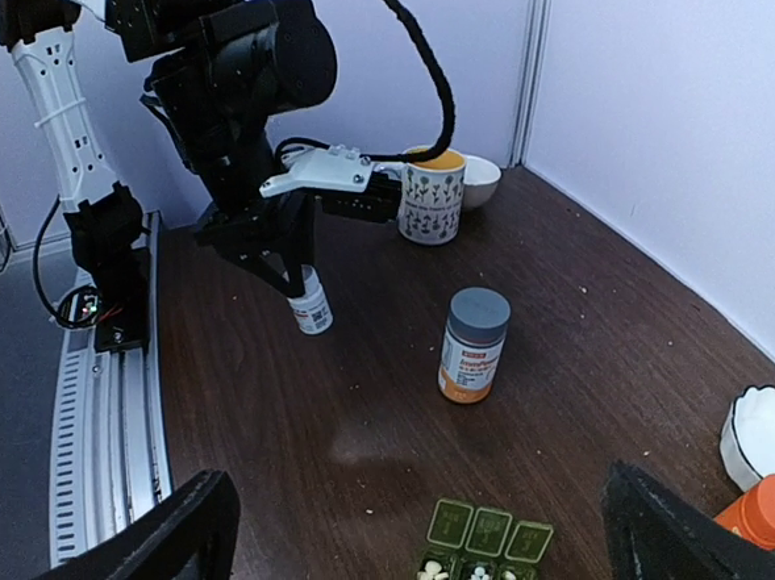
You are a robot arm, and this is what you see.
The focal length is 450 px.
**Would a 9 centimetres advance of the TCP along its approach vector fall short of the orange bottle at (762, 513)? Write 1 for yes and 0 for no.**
0

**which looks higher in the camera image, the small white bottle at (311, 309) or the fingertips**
the small white bottle at (311, 309)

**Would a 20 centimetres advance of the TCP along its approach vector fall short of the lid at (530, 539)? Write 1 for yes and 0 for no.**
0

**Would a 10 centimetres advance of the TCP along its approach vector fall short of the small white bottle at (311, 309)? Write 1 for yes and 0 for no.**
1

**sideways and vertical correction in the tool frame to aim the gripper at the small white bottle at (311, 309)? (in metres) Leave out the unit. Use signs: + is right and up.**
(-0.089, -0.100)

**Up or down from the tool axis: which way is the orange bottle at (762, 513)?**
down

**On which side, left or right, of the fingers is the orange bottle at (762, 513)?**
right

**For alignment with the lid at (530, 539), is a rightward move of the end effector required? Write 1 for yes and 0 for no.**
1

